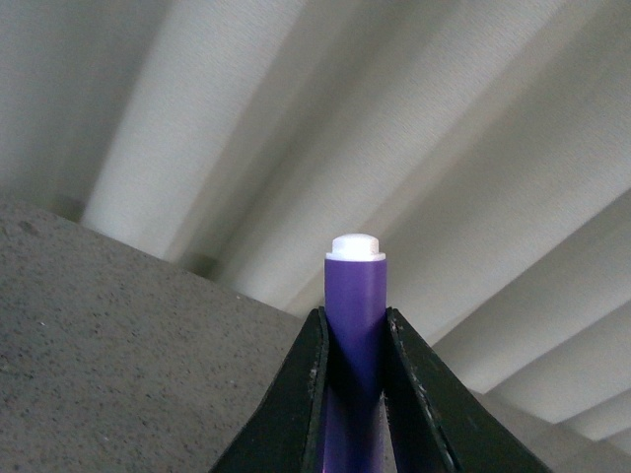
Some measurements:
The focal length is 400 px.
[INFO] measured depth of the spot at (51, 337): 24 cm
[INFO] estimated depth of the spot at (365, 308): 9 cm
[INFO] the spot at (431, 294) camera distance: 41 cm
